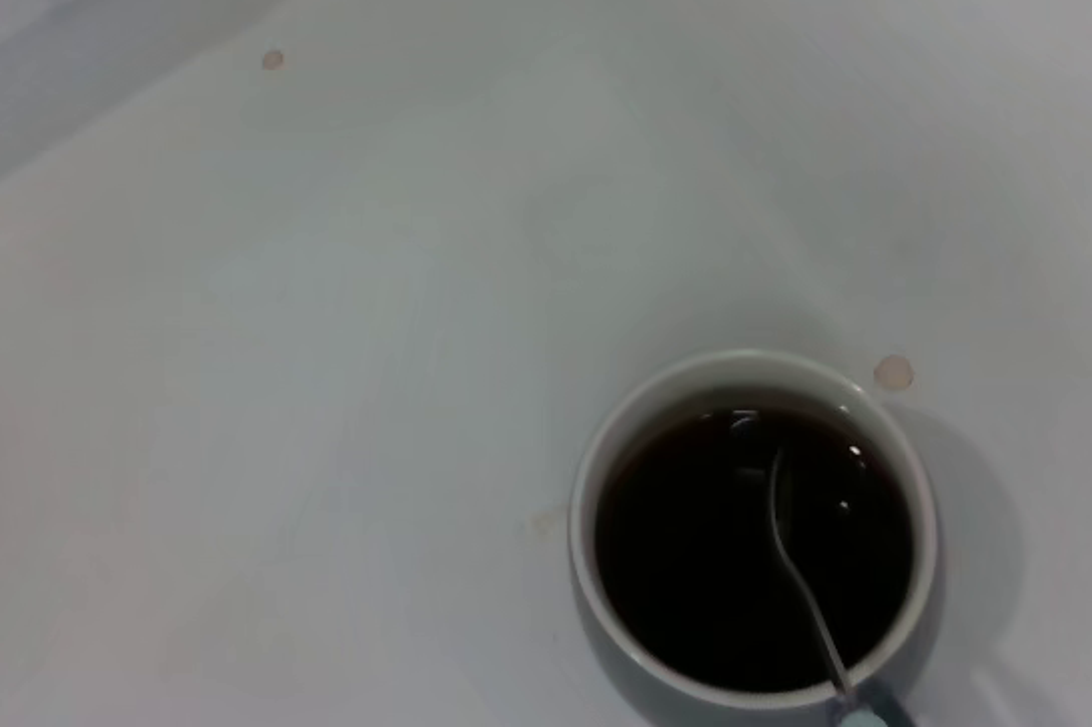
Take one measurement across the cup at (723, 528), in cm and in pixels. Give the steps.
Real span ≈ 8.2 cm
Edges: (571, 510), (937, 554)
Span in pixels = √((937 − 571)² + (554 − 510)²) = 369 px
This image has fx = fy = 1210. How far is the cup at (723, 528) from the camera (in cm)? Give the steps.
Depth = focal length × real span ÷ span in pixels = 1210 × 8.2 ÷ 369 = 26.9 cm
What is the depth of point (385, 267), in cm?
40.6
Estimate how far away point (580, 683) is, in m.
0.339
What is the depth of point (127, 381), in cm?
40.0
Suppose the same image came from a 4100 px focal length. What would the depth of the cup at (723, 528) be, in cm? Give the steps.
Depth = focal length × real span ÷ span in pixels = 4100 × 8.2 ÷ 369 = 91.1 cm
